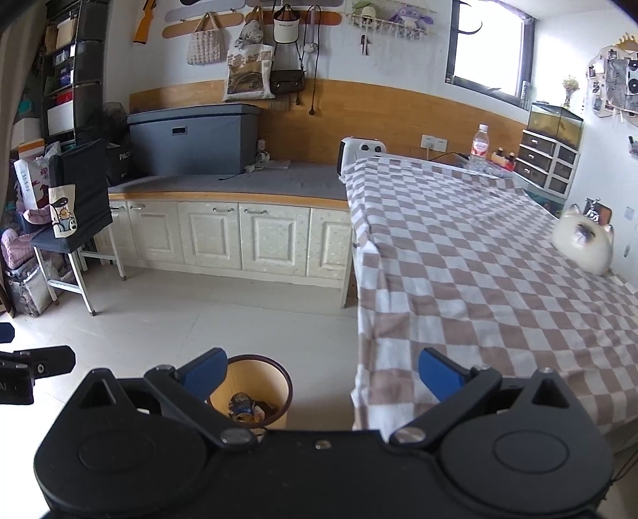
### depth of the spot at (227, 399)
[feet]
2.8

### How far into the scene is the spot at (121, 316), counting from the camera (feet)?
4.0

### How big is the depth gap between the spot at (519, 116) and the spot at (110, 155) (feet)?
0.9

### Please tell me the depth of the spot at (446, 241) as seen from the camera. [feet]
1.6

### Looking at this photo, what's the depth of the spot at (311, 347) (feet)?
4.0

